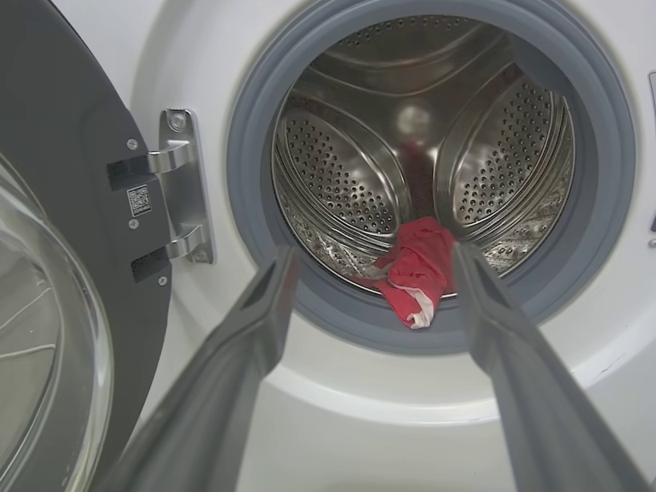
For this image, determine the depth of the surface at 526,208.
approximately 67.7 cm

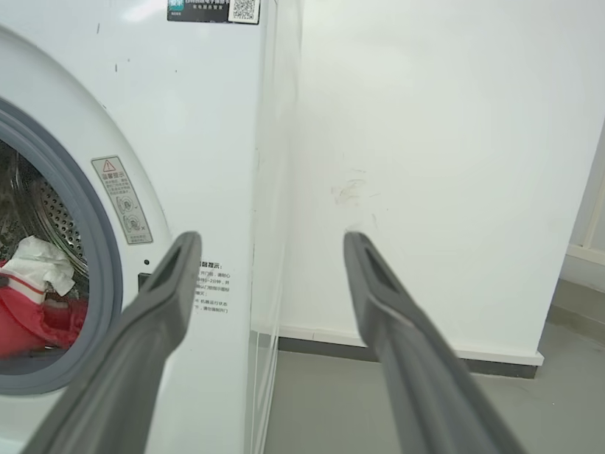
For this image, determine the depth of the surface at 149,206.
approximately 30.9 cm

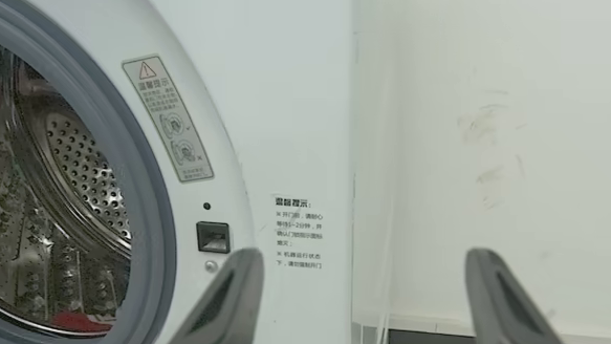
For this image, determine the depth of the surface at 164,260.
approximately 37.8 cm

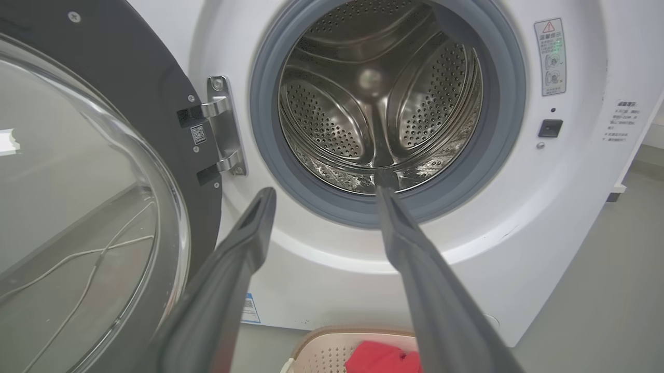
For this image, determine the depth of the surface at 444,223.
approximately 39.5 cm

